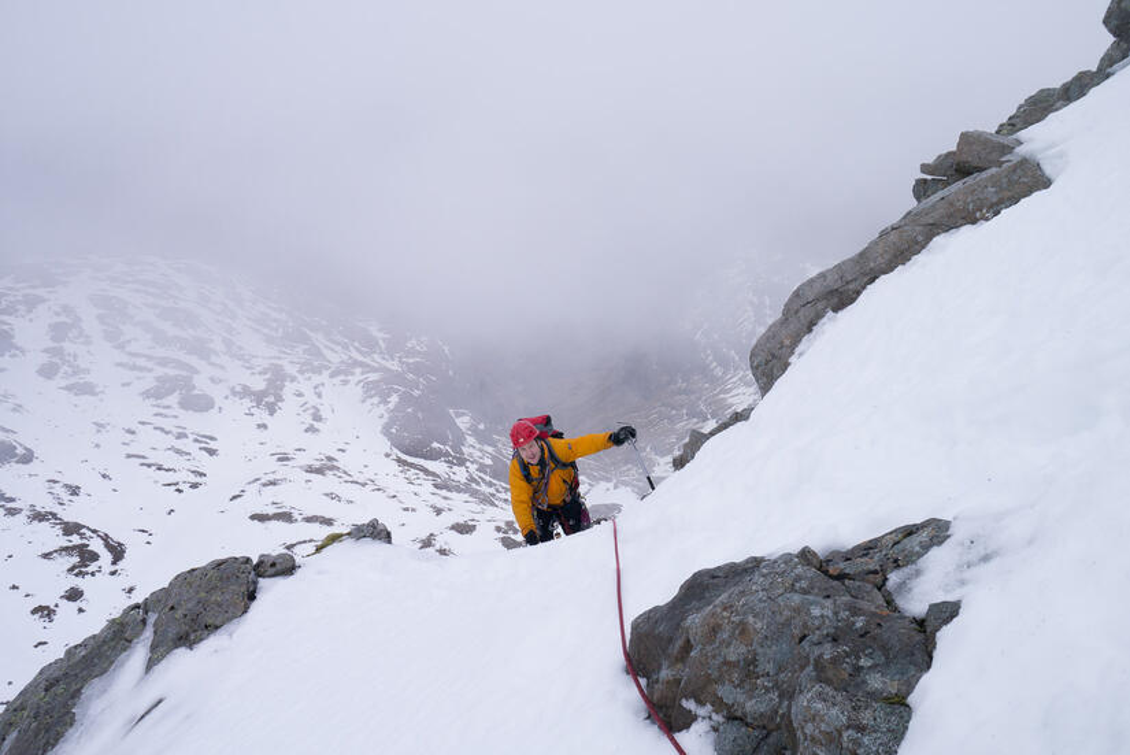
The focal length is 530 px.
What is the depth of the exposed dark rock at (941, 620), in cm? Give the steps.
Endpoints: (960, 601), (927, 647)
Real span ≈ 41.8 cm
Span in pixels = √((960 - 927)² + (647 - 601)²) = 57 px
Distance = focal length × real span / span in pixels = 530 × 41.8 / 57 = 388.7 cm
